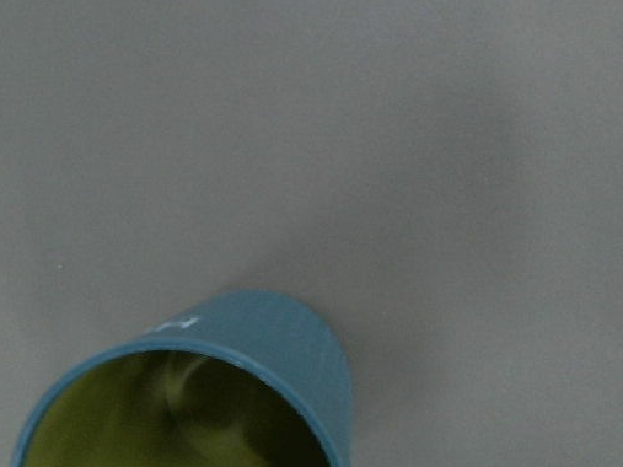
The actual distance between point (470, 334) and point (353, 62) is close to 11.3 centimetres.
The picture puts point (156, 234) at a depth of 23.2 centimetres.
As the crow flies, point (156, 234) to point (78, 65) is 7.9 centimetres.
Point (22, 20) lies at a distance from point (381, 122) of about 15.8 centimetres.
